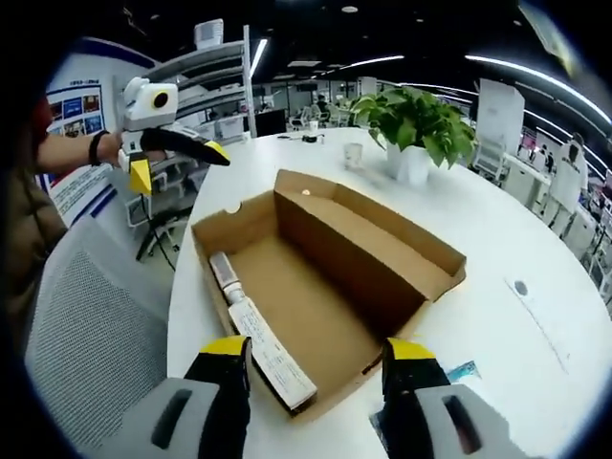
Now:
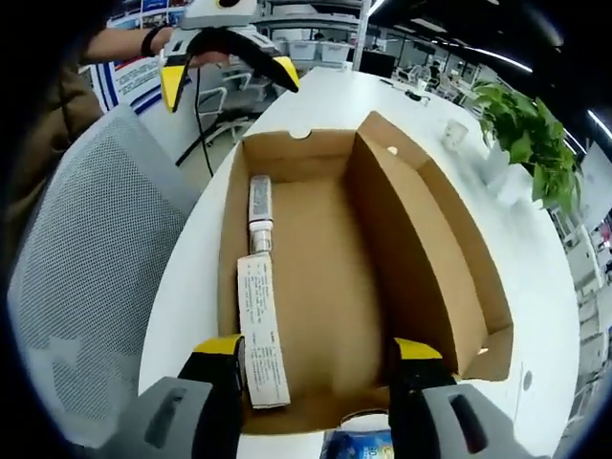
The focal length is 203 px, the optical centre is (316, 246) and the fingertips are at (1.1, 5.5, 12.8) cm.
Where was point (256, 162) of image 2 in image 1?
[208, 243]
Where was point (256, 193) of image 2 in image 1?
[219, 266]
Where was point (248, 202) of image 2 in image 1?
[214, 275]
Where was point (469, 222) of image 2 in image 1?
[391, 214]
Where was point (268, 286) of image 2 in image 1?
[258, 316]
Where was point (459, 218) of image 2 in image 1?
[382, 216]
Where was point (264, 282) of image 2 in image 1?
[254, 315]
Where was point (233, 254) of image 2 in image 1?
[224, 308]
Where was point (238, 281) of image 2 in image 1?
[235, 322]
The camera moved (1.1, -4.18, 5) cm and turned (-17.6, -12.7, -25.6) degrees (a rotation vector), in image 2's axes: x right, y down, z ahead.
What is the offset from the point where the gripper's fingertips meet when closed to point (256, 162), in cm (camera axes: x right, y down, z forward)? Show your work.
Same point in image 1: (208, 243)
Lens distortion: too large to triangulate
Estimated depth ≈ 24.6 cm
Right of the camera ≈ -8.0 cm
Down from the camera ≈ -11.3 cm
Offset = (right, down, depth) − fingertips = (-8.0, -11.3, 24.6) − (1.1, 5.5, 12.8) = (-9.1, -16.8, 11.8) cm
Is that point where the fingertips would close? no
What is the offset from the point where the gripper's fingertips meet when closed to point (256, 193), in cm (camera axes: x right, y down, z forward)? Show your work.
Same point in image 1: (219, 266)
Lens distortion: too large to triangulate
Estimated depth ≈ 24.1 cm
Right of the camera ≈ -7.5 cm
Down from the camera ≈ -6.7 cm
Offset = (right, down, depth) − fingertips = (-7.5, -6.7, 24.1) − (1.1, 5.5, 12.8) = (-8.6, -12.2, 11.3) cm
Is that point where the fingertips would close? no
